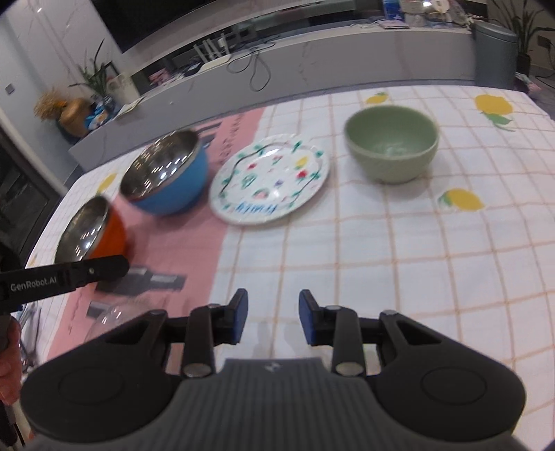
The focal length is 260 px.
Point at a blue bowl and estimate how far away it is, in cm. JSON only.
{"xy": [164, 182], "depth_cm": 26.5}
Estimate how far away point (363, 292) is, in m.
0.197
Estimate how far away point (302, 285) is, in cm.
21.9
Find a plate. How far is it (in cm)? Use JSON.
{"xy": [272, 176], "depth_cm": 30.7}
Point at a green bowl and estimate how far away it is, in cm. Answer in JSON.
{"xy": [394, 141], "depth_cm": 25.8}
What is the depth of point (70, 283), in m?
0.177
